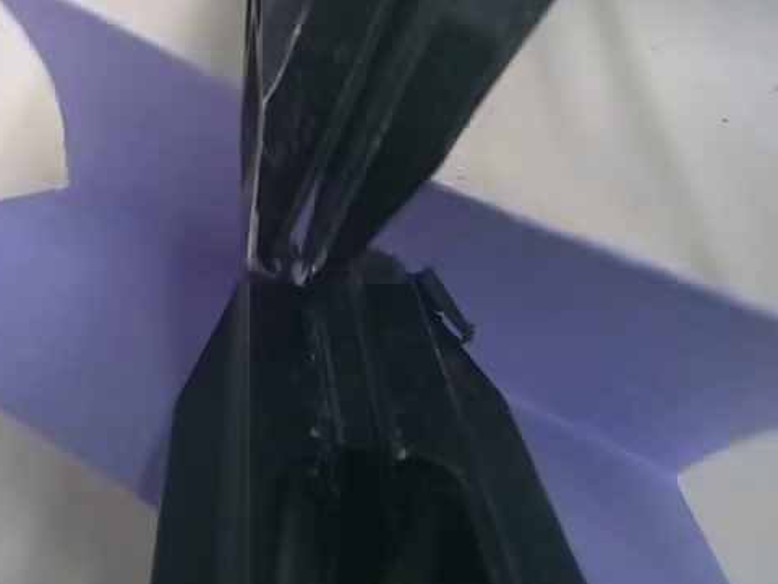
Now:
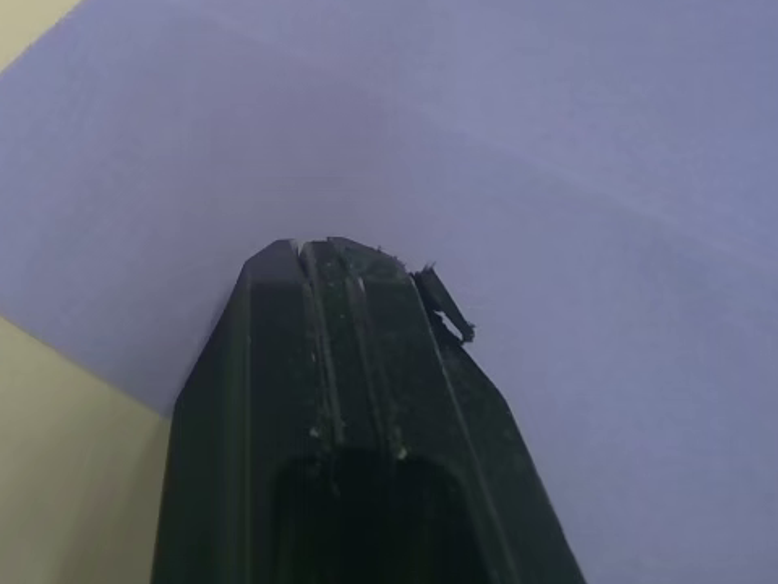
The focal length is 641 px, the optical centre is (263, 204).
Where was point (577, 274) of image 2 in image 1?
hidden
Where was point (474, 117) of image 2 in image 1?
hidden
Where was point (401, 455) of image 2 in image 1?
on the gripper
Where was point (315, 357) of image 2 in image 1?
on the gripper
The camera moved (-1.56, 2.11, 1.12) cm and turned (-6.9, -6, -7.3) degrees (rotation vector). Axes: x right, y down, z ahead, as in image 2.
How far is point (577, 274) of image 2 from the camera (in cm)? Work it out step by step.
In image 1: hidden, so can't triangulate
Depth ≈ 10.2 cm
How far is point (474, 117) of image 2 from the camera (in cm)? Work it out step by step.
In image 1: hidden, so can't triangulate
Depth ≈ 11.5 cm
